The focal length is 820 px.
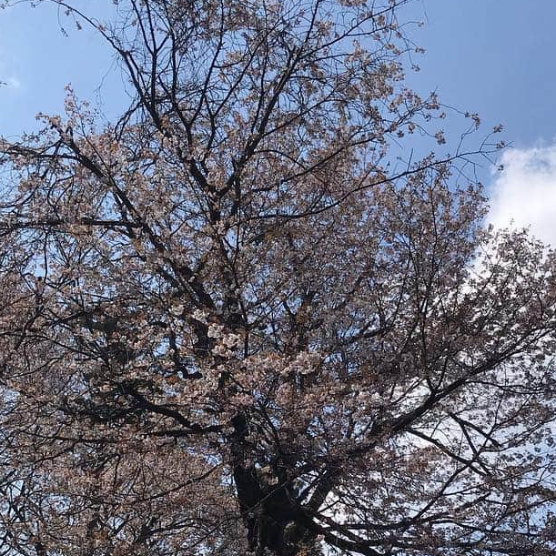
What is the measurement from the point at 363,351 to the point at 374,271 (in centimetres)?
96

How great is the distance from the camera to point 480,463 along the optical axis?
827 cm

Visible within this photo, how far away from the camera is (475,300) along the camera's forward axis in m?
8.55

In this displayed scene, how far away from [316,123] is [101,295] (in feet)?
9.92

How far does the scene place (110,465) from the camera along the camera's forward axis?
354 inches

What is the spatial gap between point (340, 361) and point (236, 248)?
163cm

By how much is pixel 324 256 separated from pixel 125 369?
2.53m

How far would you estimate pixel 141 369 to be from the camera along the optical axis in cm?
769

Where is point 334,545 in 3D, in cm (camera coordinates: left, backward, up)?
(-57, -817, -270)

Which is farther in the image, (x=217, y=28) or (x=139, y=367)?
(x=217, y=28)

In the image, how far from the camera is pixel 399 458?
788 cm

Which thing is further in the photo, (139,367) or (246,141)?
(246,141)

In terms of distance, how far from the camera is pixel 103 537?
30.6 ft

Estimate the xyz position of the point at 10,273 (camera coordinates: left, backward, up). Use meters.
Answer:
(2.60, -8.09, 0.04)

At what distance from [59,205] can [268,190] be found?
218cm

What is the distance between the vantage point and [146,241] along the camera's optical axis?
8.10m

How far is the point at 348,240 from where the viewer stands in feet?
29.9

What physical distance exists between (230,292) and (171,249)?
2.31 ft

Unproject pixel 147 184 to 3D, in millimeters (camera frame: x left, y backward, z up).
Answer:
(1315, -8451, 942)

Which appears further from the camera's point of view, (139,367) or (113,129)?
(113,129)

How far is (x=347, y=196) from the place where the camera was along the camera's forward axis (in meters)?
9.03
